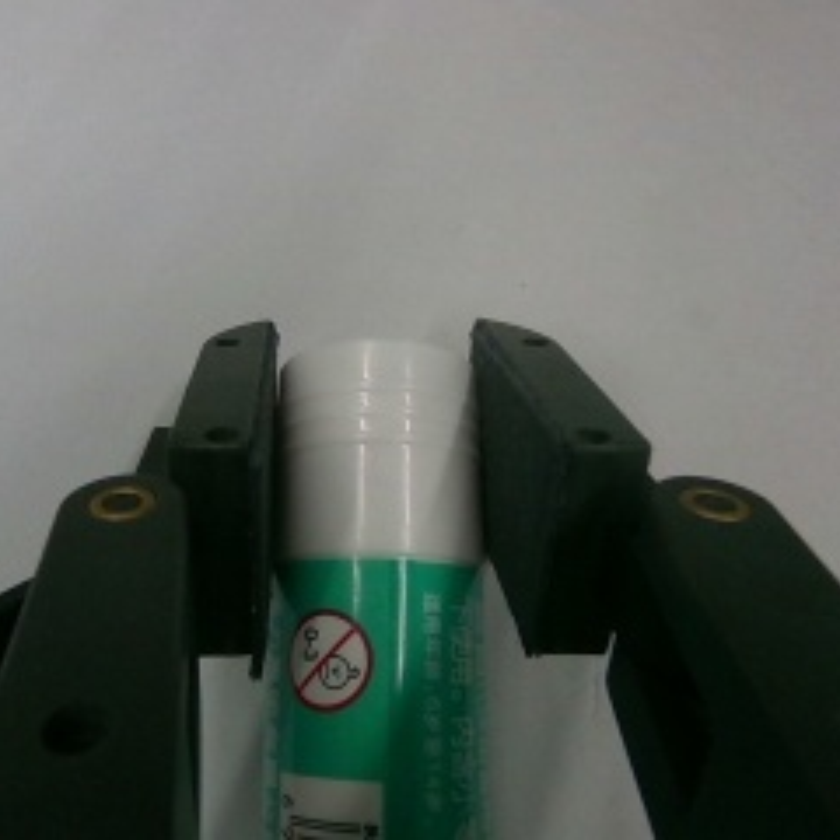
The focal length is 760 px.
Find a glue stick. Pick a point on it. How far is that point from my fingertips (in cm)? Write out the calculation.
Where the fingertips would meet: at (352, 387), depth ~ 10.8 cm
Glue stick: at (372, 656), depth ~ 7.3 cm
Forward = object depth - fingertip depth = 7.3 - 10.8 = -3.5 cm
Right of the fingertips ~ 0.1 cm
Down from the fingertips ~ 2.7 cm
Distance = sqrt(forward**2 + right**2 + down**2) = sqrt((-3.5)**2 + 0.1**2 + 2.7**2) = 4.4 cm
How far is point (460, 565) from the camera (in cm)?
7.9
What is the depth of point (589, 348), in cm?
11.4
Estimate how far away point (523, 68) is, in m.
0.131
